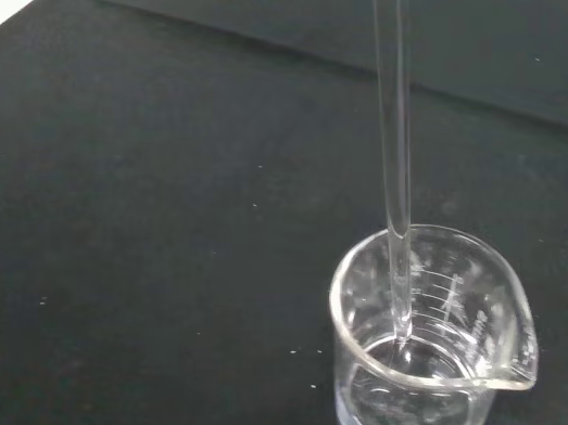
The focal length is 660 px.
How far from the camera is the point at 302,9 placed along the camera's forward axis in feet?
1.687

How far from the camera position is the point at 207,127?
0.436 metres

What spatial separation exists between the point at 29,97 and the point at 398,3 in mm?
278

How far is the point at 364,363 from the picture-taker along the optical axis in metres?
0.219

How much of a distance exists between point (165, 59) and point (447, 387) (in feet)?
1.148

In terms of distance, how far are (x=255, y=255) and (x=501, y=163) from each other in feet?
0.520

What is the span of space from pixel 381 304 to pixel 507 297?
2.32 inches

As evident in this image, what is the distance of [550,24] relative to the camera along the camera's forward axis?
481mm

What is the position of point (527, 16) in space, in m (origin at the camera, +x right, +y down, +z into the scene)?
(0.178, -0.144, 0.489)

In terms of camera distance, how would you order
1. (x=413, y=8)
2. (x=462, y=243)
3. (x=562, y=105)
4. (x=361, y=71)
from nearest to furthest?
(x=462, y=243) < (x=562, y=105) < (x=361, y=71) < (x=413, y=8)

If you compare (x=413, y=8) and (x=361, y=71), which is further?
(x=413, y=8)

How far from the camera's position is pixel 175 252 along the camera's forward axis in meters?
0.372

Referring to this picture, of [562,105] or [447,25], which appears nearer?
[562,105]

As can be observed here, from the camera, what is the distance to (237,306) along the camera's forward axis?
0.346 m

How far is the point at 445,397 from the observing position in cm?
22.8

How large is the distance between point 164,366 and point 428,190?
17.9cm

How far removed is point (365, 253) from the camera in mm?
249

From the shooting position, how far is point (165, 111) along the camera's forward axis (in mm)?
448

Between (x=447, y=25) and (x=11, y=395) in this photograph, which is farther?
(x=447, y=25)

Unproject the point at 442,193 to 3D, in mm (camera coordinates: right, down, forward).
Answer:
(92, -11, 386)

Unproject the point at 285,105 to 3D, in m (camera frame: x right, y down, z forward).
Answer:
(0.001, -0.072, 0.445)

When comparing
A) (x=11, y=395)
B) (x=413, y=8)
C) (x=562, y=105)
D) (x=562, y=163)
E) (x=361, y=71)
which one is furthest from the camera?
(x=413, y=8)

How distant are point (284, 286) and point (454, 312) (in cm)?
10.3
